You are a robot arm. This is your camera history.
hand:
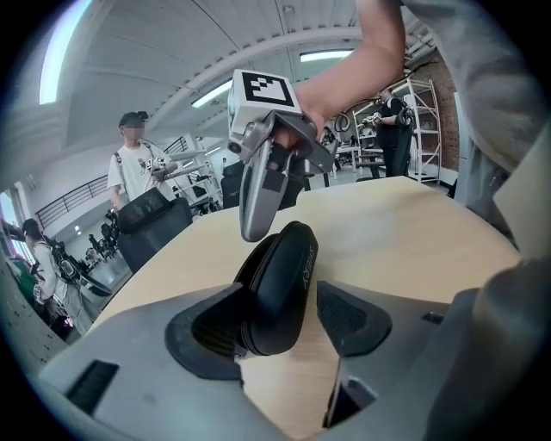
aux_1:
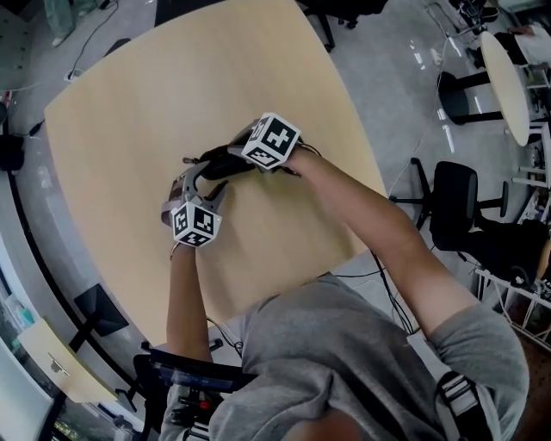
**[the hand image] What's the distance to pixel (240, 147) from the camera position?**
138 mm

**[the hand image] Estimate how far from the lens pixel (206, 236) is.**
412 mm

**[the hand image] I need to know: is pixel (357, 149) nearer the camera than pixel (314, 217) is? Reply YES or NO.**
NO

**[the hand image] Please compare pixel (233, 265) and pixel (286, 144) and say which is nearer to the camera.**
Pixel (286, 144)

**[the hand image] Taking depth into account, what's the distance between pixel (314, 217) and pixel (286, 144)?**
228 mm

